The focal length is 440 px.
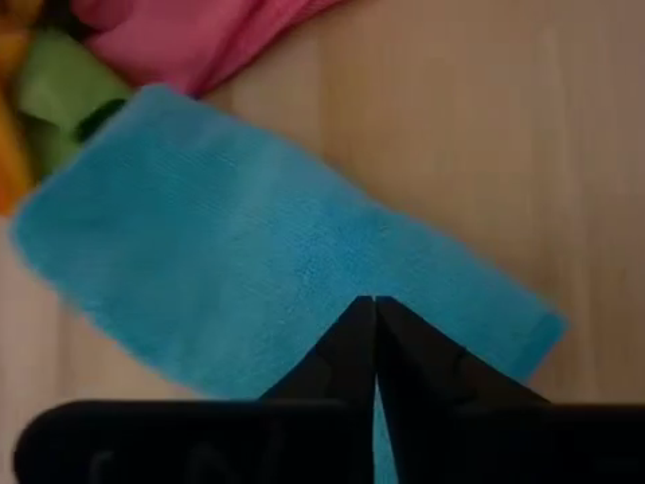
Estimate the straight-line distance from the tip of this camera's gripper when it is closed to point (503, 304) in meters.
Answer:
0.048

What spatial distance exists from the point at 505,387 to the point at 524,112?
0.400 ft

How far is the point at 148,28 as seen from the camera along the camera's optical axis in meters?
0.218

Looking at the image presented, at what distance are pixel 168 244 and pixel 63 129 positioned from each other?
0.330 ft

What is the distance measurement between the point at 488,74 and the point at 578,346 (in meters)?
0.101

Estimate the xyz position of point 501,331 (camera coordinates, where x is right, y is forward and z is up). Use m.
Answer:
(0.055, 0.131, -0.028)

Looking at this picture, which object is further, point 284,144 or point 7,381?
point 7,381

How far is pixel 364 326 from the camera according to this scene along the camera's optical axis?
85mm

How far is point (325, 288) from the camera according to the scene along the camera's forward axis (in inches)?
6.08

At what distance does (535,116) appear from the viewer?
0.150 m

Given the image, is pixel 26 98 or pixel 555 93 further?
pixel 26 98

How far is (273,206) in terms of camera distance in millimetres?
167

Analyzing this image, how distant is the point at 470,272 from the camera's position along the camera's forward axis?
138mm

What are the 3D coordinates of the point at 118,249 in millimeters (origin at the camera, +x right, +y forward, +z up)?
(-82, 179, -3)

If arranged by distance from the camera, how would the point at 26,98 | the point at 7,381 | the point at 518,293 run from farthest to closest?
1. the point at 7,381
2. the point at 26,98
3. the point at 518,293

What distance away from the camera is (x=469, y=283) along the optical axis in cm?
13.7

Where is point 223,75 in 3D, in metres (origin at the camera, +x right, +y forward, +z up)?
(-0.047, 0.210, 0.079)

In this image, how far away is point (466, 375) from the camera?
0.212ft

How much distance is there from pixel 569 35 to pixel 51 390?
316 mm

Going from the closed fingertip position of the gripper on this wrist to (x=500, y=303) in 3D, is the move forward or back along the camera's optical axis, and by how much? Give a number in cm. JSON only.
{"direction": "forward", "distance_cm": 2.4}

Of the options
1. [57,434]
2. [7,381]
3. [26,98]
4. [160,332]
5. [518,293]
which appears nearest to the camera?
[57,434]

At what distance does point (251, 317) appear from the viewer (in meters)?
0.163

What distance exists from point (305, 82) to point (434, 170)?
0.073 metres

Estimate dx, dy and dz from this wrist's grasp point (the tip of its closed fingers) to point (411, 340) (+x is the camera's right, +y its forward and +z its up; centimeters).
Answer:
(0.1, -3.1, 0.2)

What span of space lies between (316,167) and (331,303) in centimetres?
5.2

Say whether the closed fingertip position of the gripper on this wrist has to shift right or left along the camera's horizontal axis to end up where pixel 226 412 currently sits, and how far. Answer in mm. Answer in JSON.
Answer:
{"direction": "left", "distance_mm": 22}

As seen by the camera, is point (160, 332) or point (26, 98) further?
point (26, 98)
